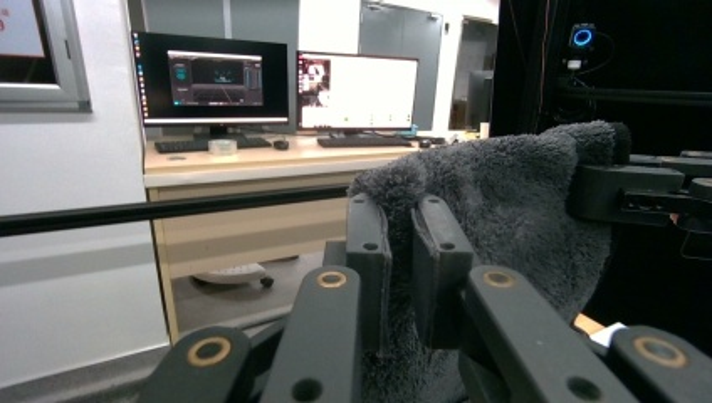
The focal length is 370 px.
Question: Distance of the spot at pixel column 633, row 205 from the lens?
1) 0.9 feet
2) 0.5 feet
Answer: 2) 0.5 feet

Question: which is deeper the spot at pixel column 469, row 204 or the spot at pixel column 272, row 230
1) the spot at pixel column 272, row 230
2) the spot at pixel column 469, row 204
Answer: 1) the spot at pixel column 272, row 230

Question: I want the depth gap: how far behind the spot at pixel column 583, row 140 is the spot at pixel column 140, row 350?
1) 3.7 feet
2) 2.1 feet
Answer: 1) 3.7 feet

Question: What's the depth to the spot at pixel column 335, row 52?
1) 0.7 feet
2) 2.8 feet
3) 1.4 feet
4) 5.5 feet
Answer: 4) 5.5 feet

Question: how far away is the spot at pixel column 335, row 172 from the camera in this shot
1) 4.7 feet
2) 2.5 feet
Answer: 1) 4.7 feet

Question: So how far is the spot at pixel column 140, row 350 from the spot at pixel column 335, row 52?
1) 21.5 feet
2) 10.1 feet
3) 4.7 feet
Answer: 3) 4.7 feet

